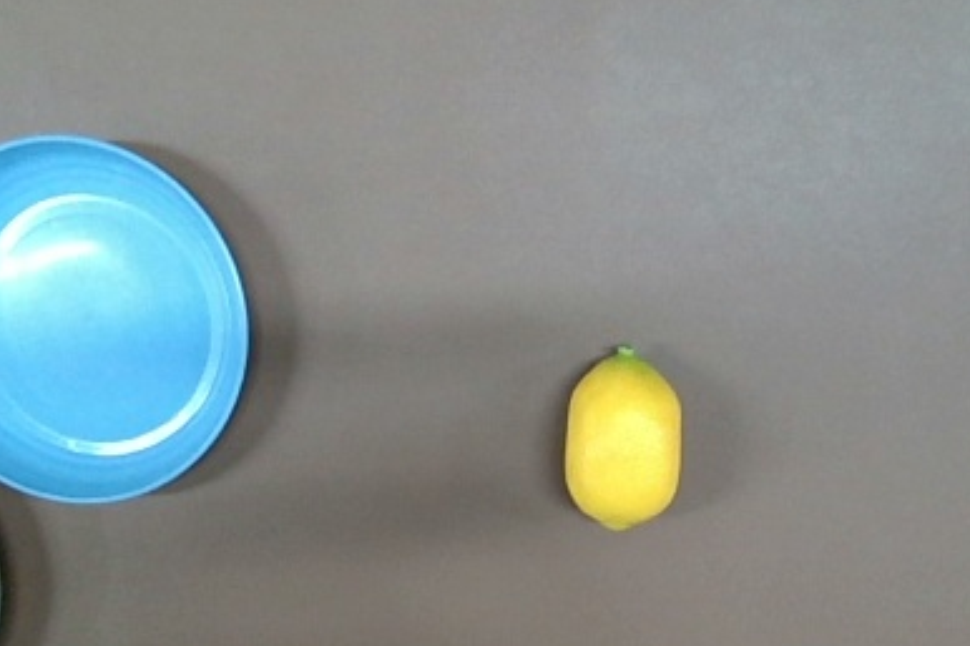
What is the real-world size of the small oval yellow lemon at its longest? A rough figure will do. About 9 centimetres.
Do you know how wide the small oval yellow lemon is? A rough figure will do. About 6 centimetres.
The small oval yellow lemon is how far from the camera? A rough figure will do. About 47 centimetres.
